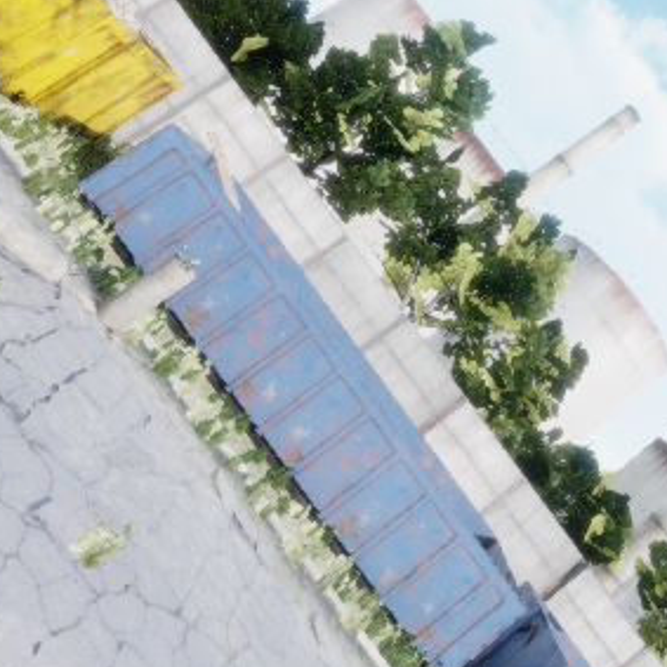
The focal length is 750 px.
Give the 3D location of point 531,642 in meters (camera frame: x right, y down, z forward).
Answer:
(4.35, 6.48, 16.90)

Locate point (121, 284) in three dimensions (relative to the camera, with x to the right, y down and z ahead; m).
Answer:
(-3.68, -1.03, 14.76)

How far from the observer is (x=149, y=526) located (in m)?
9.64

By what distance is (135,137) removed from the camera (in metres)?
22.4

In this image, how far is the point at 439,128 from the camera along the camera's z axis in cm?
2451

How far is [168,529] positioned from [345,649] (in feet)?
14.1

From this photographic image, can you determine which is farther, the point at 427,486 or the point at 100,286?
the point at 427,486

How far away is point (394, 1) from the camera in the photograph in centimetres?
5094

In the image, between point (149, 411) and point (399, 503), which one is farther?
point (399, 503)

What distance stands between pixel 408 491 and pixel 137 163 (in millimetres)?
8234

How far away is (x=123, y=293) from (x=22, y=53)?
233 inches

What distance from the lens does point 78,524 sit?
27.9 ft

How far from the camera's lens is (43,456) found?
28.9ft

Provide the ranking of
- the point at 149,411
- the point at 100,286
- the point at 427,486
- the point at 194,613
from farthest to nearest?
the point at 427,486 → the point at 100,286 → the point at 149,411 → the point at 194,613

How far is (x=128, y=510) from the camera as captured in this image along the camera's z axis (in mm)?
9522

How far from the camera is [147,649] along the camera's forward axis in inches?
324

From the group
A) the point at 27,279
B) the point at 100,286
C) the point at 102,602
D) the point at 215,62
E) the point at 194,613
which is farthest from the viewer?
the point at 215,62

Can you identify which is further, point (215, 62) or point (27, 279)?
point (215, 62)

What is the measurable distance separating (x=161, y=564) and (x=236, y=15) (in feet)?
69.2

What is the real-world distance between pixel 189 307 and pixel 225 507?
181 inches

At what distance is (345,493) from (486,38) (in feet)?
54.5

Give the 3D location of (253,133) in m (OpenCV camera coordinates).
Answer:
(-2.24, -5.92, 22.22)

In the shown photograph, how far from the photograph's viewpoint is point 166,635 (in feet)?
28.5
